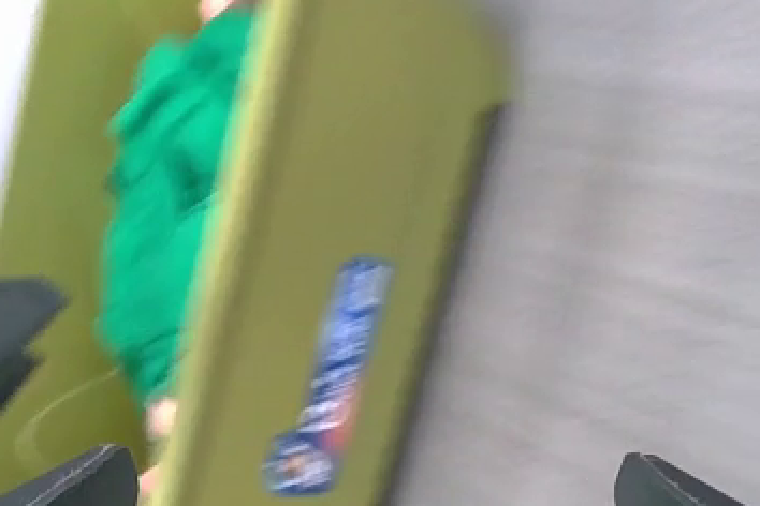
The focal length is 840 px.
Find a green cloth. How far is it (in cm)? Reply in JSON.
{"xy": [170, 129], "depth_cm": 47.3}
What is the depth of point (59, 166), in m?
0.556
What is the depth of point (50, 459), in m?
0.576
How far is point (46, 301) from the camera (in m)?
0.286
